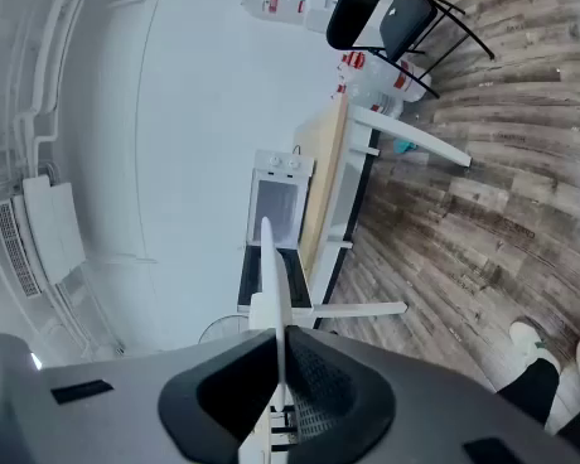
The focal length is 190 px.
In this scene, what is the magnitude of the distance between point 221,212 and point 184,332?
6.304 ft

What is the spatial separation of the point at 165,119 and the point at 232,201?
3.010ft

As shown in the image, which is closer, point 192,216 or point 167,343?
point 192,216

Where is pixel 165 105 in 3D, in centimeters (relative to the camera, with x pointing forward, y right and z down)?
(122.9, -101.3, -104.8)

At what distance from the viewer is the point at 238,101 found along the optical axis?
1299mm

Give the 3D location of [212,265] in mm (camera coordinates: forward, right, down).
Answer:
(1900, -815, 352)

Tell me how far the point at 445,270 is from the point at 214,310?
2325 mm

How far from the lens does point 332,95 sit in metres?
1.338

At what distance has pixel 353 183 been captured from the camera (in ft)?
5.378

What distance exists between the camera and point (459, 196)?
2.507ft

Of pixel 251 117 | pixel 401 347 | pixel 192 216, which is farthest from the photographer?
pixel 192 216

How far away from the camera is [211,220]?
5.563 ft

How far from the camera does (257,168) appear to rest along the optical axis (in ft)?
2.312

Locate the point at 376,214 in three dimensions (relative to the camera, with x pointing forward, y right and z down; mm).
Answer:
(1450, 690, -137)

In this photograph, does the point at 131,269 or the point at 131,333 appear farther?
the point at 131,333

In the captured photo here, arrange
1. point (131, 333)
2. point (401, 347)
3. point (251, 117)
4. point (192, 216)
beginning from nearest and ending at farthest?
point (401, 347)
point (251, 117)
point (192, 216)
point (131, 333)

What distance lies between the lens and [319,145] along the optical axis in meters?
0.714

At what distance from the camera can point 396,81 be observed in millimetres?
952

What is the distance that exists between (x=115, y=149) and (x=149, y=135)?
407 millimetres

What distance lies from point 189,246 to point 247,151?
108.9cm

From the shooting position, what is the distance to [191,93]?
1.220 metres

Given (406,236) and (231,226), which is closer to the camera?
(406,236)

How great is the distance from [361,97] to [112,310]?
3.843m
